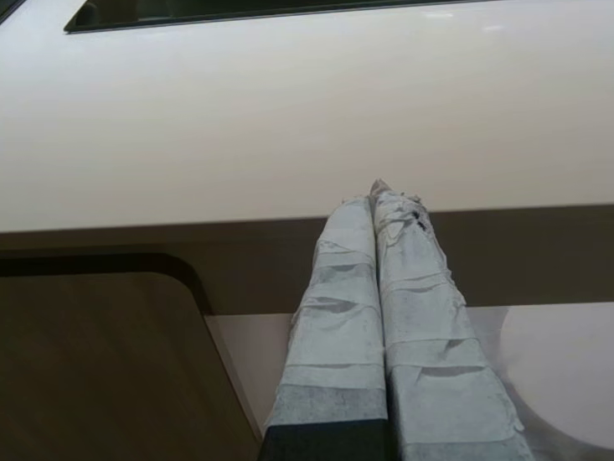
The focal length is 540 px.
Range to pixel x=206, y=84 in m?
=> Roughly 0.410m.
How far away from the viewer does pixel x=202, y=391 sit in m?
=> Roughly 0.424m.
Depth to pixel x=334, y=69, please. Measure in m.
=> Roughly 0.411m.
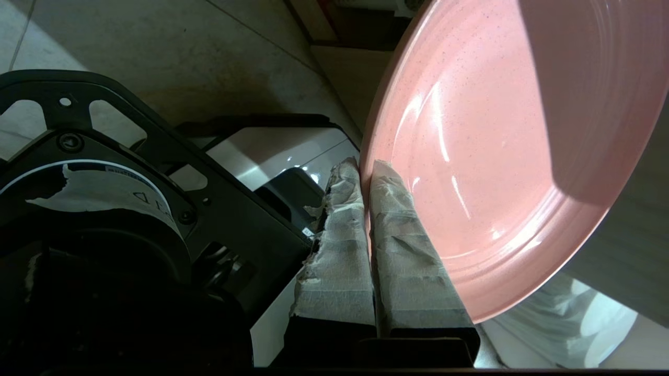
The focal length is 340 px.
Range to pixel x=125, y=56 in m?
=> Roughly 0.572m.
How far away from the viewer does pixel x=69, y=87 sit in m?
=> Roughly 0.220m.
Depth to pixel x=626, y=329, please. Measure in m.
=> Roughly 1.050m.
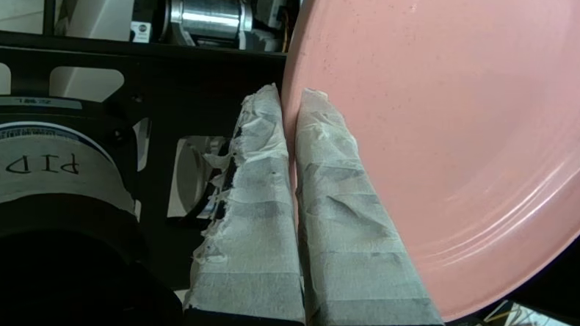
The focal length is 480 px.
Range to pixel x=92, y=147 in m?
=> Roughly 0.202m.
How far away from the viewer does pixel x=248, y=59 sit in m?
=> Roughly 0.248m.
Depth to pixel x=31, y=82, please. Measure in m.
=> Roughly 0.207m.
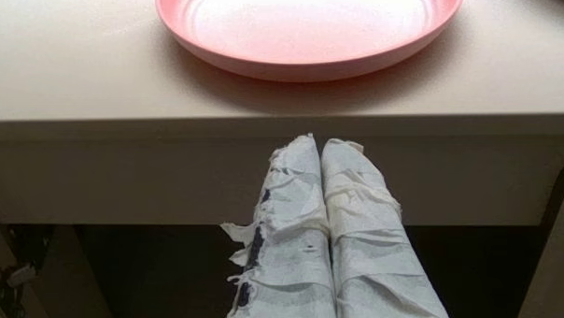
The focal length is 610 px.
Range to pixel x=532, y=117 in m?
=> Roughly 0.344m.
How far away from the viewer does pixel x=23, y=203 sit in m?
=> Roughly 0.418m.
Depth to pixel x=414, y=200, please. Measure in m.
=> Roughly 0.393m.
